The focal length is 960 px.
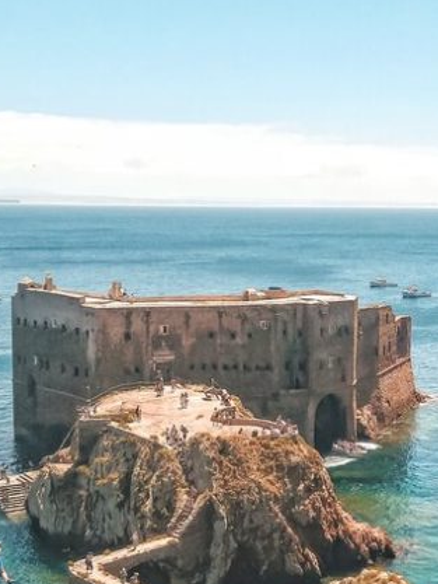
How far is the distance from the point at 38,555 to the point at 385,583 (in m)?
22.6

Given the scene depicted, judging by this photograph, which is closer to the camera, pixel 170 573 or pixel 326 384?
pixel 170 573

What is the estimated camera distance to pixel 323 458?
6212cm

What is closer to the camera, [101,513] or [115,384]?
[101,513]

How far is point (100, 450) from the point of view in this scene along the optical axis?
48.4 metres

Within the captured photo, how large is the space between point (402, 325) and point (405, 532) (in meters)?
29.7

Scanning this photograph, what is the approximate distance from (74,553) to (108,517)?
267 cm

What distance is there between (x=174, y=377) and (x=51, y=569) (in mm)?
17041

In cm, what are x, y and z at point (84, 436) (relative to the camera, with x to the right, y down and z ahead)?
(-678, 746, 5013)

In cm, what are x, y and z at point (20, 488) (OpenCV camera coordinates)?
(-1081, 1087, 5423)

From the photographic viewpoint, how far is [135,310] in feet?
192

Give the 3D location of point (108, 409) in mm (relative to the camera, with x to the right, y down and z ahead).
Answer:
(-5775, 6328, 51902)

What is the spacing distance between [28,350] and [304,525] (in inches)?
993

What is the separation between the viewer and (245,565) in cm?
4239

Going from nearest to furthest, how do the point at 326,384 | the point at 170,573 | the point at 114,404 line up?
the point at 170,573 < the point at 114,404 < the point at 326,384

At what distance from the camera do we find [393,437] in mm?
66715

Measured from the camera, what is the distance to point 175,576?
41.5 metres

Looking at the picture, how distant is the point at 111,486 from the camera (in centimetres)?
4633

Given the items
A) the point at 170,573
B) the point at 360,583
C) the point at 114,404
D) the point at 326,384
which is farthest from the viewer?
the point at 326,384

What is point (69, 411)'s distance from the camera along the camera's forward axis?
59668 mm

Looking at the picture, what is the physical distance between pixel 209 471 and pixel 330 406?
923 inches

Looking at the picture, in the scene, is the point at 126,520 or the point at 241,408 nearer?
the point at 126,520

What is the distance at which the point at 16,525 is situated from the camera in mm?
50541
